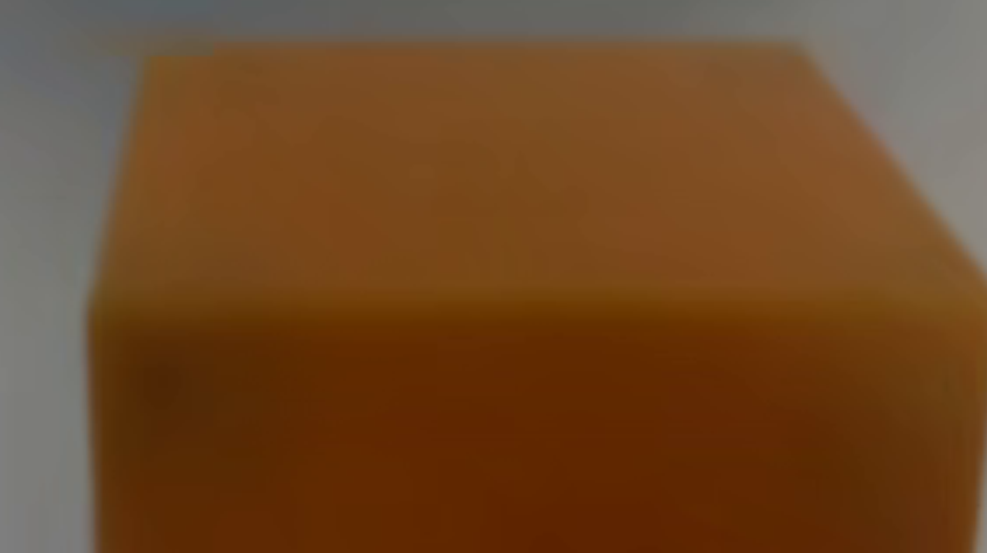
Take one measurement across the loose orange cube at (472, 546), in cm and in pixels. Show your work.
Physical size ≈ 3.9 cm
Endpoints: (98, 552), (976, 538)
Size in pixels = sqrt((976 - 98)^2 + (552 - 538)^2) = 878 px
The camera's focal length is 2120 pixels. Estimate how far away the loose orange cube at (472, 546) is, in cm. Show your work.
Distance from the camera = focal length * physical size / size in pixels = 2120 * 3.9 / 878 = 9.4 cm
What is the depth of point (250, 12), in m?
0.172
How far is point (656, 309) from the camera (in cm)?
9.1
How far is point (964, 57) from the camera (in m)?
0.172
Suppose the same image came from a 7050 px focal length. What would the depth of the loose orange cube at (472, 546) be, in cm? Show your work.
Distance from the camera = focal length * physical size / size in pixels = 7050 * 3.9 / 878 = 31.3 cm
